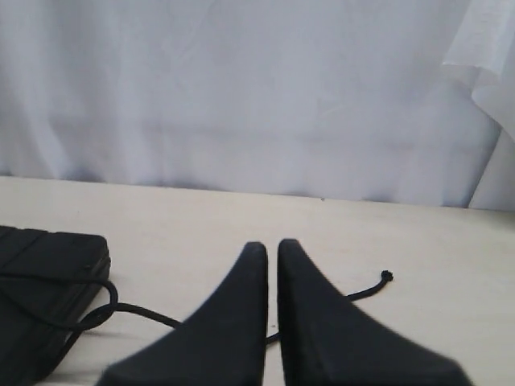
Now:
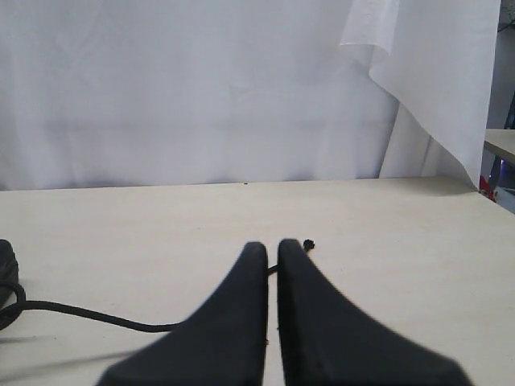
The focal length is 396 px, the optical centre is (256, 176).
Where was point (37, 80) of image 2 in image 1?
[140, 85]
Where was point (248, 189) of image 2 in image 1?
[324, 205]
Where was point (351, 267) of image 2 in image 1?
[431, 308]
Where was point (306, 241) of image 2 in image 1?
[384, 272]
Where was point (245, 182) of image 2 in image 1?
[322, 198]
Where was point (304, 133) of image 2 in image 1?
[390, 154]
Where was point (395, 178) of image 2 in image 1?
[488, 210]
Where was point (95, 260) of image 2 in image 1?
[176, 263]
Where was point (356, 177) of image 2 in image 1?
[442, 204]
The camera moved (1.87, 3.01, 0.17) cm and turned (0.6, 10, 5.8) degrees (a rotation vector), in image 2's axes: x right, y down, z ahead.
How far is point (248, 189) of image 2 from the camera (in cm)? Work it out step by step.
Same point in image 1: (324, 205)
Lens distortion: small
With the camera's turn undone = (324, 205) rotated by (-0.6, -10, -5.8) degrees = (257, 205)
Parallax in y = 205 - 189 = 16 px
Pixels from centre = 205 - 176 = 29 px
Depth = (focal length * move down - pixels from centre * move ahead) / parallax = (396 * 3.01 - 29 * 0.17) / 16 = (1191.96 - 4.93) / 16 = 1187.03 / 16 = 74.2 cm
